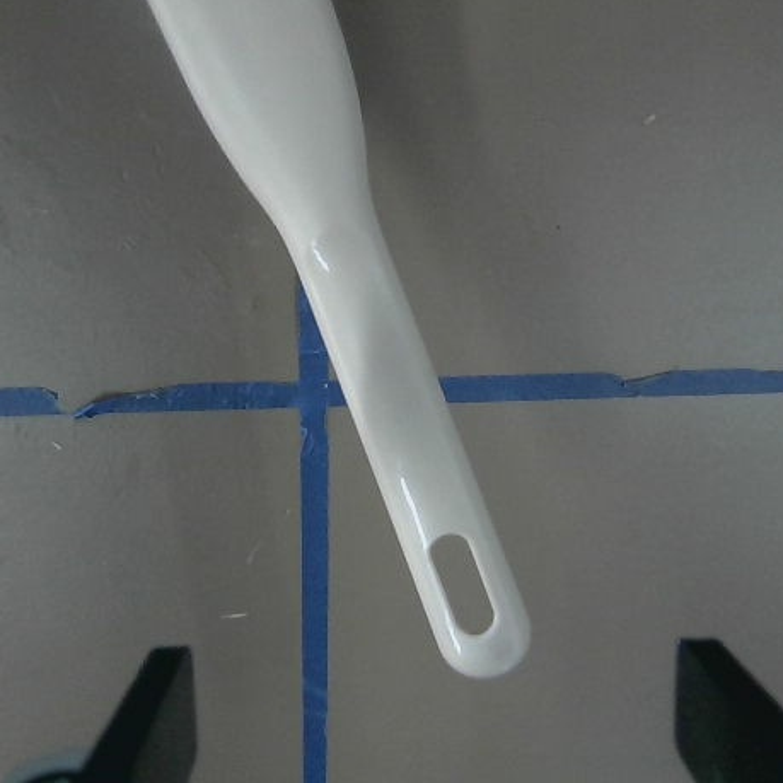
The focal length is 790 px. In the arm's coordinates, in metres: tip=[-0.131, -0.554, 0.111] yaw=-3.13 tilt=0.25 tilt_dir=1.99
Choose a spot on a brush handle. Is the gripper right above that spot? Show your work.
Brush handle: pixel (253, 33)
Going straight down, the gripper lands at: (403, 553)
Error right in the image ≈ -0.032 m
Error up in the image ≈ 0.123 m
Image right, in the arm's axes = (cos(yaw), sin(yaw)) = (cos(-3.13), sin(-3.13)) = (-1.000, -0.012)
Image up, in the arm's axes = (-sin(yaw), cos(yaw)) = (0.012, -1.000)
Move = error right * image right + error up * image up = -0.032 * (-1.000, -0.012) + 0.123 * (0.012, -1.000) = (0.033, -0.123) m
Goal = tip + move = (-0.131, -0.554) + (0.033, -0.123) = (-0.098, -0.677) m
Distance to move = sqrt(0.033^2 + (-0.123)^2) = 0.127 m
Lined up (within 0.02 m)? 0.127 >= 0.02, so no
